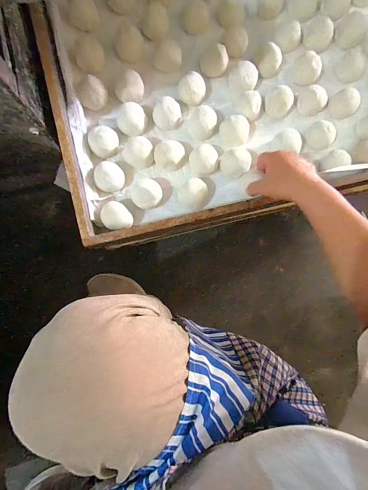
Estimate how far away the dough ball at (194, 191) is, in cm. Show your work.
Endpoints: (203, 181), (183, 205)
True span ≈ 5.7 cm
Apparent span = √((203 - 183)² + (205 - 181)²) = 31 px
Focal length ≈ 240 px
Distance from the camera = focal length × true span / apparent span = 240 × 5.7 / 31 = 44.1 cm
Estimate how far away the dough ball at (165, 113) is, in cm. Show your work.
Endpoints: (166, 96), (166, 131)
True span ≈ 6.6 cm
Apparent span = 131 - 96 = 35 px
Distance from the camera = focal length × true span / apparent span = 240 × 6.6 / 35 = 45.3 cm
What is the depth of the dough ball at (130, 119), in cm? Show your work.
Endpoints: (131, 102), (131, 136)
True span ≈ 6.5 cm
Apparent span = 136 - 102 = 34 px
Distance from the camera = focal length × true span / apparent span = 240 × 6.5 / 34 = 45.9 cm
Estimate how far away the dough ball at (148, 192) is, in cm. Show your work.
Endpoints: (130, 194), (162, 194)
True span ≈ 5.8 cm
Apparent span = 162 - 130 = 32 px
Distance from the camera = focal length × true span / apparent span = 240 × 5.8 / 32 = 43.5 cm
